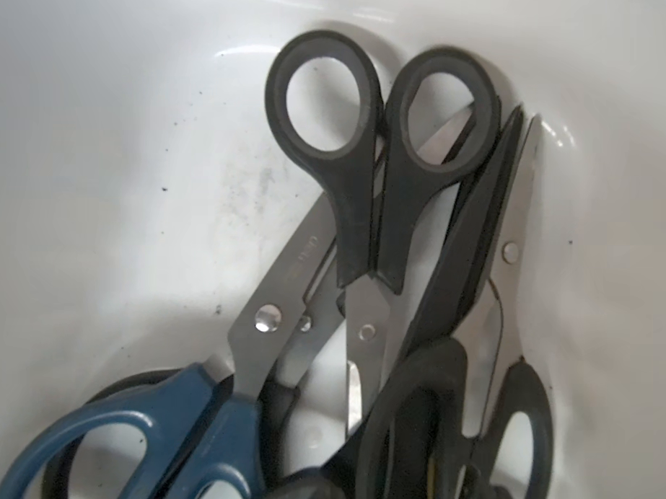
Can you tell if the box at pixel (29, 30) is more than 20 cm away from the camera? (Y/N)
N.
Report the depth value at pixel (357, 163).
Roughly 12.9 cm.
Does the gap between the lens and pixel (364, 40) exceed 30 cm? (Y/N)
N.
What's the 3D distance the box at pixel (29, 30) to pixel (545, 262)?
Roughly 13.9 cm.
Give the depth of pixel (545, 262) relative to the camera.
Roughly 14.1 cm.
Please verify whether the lens is less than 20 cm from pixel (31, 81). (Y/N)
Y.
the camera and pixel (291, 392) more than 19 cm apart? (Y/N)
N.
Distance of pixel (320, 360) from the lens?
Roughly 15.1 cm.
